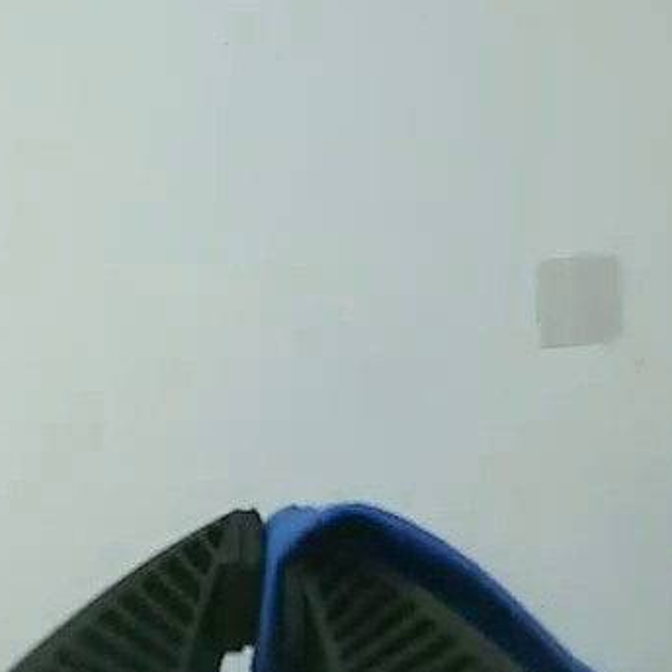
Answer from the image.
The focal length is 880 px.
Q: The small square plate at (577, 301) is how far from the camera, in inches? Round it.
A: 23 inches
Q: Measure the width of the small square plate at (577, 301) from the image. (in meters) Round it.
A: 0.06 meters
